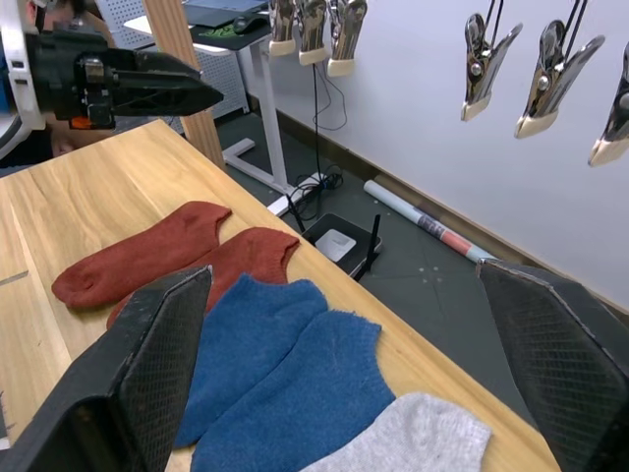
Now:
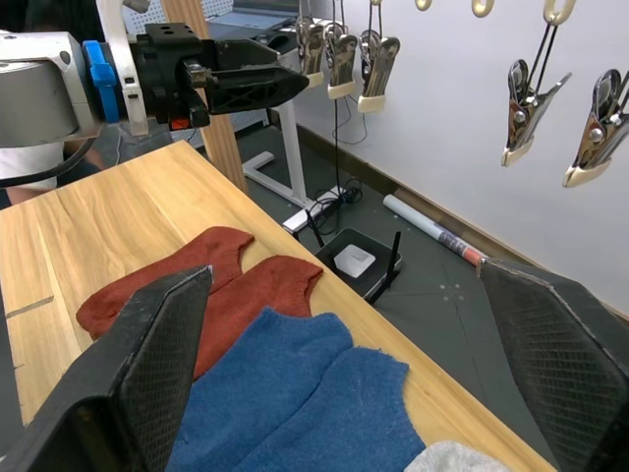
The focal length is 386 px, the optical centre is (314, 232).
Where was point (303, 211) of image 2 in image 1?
[284, 197]
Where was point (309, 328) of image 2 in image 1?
[285, 294]
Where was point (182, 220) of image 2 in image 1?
[159, 196]
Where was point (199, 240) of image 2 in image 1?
[176, 214]
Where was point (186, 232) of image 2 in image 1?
[163, 207]
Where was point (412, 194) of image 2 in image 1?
[392, 179]
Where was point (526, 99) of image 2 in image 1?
[482, 53]
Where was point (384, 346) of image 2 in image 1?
[358, 309]
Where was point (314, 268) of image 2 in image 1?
[290, 239]
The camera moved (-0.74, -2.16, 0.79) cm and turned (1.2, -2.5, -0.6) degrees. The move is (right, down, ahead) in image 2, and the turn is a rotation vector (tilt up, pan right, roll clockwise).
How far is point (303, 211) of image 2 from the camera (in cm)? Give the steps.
In image 1: (284, 197)
Lens distortion: small
With the camera's turn undone = (284, 197) rotated by (-1.2, 2.5, 0.6) degrees = (301, 205)
Parallax in y = 205 - 211 = -6 px, too small to triangulate
Depth by eye ≈ 137.8 cm
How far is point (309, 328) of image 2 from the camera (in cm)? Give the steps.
In image 1: (285, 294)
Lens distortion: small
With the camera's turn undone = (285, 294) rotated by (-1.2, 2.5, 0.6) degrees = (301, 302)
Parallax in y = 302 - 328 = -26 px
Pixels from centre = 302 - 232 = 70 px
Depth = (focal length · move down - pixels from centre · move ahead) / parallax = (386 · (-2.16) - 70 · 0.79) / (-26) = (-833.76 - 55.3) / (-26) = -889.06 / (-26) = 34.2 cm
